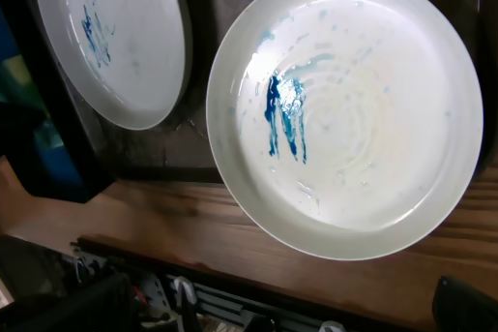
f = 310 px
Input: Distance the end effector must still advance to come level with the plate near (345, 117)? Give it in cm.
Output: Approximately 13.6 cm.
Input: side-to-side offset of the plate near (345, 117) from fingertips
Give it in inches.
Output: 1.6 in to the right.
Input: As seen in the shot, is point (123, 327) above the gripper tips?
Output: No.
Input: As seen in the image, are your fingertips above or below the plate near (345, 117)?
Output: Below.
